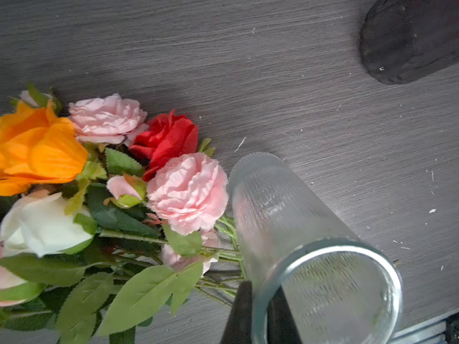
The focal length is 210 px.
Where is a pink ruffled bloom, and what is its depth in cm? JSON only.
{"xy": [188, 196], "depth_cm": 18.6}
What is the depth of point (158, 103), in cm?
23.7
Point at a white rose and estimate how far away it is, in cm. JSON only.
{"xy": [38, 230], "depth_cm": 15.8}
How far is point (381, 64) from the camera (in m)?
0.247
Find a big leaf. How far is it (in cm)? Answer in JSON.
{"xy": [145, 292], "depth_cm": 20.2}
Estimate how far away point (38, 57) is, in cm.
20.9
